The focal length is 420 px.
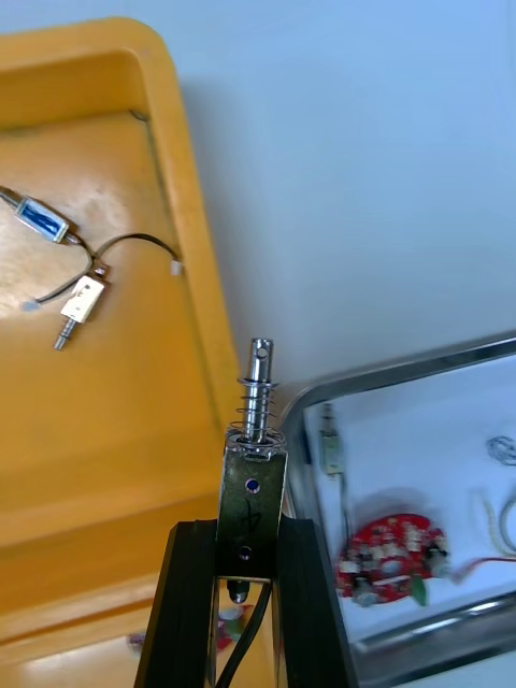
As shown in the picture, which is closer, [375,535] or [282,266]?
[282,266]

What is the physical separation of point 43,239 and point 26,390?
0.102m

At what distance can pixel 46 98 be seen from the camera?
23.1 centimetres

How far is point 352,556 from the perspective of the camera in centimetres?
32.3

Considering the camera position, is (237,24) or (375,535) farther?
(375,535)

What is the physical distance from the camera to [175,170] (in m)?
0.213

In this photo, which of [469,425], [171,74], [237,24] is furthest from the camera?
[469,425]

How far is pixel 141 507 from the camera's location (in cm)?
30.7

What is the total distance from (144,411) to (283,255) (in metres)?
0.146

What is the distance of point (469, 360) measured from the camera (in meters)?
0.318

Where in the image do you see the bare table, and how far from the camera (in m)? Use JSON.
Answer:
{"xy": [354, 161], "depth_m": 0.290}

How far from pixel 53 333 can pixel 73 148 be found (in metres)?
0.119

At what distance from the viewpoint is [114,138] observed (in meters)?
0.267

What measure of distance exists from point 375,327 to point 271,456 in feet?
0.765

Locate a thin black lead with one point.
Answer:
(249, 634)

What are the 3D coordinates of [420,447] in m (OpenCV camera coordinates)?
(0.135, 0.089, 0.328)

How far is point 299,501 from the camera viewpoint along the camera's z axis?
299mm

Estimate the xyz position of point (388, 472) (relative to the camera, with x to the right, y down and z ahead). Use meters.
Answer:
(0.110, 0.108, 0.328)

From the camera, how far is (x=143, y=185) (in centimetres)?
27.3
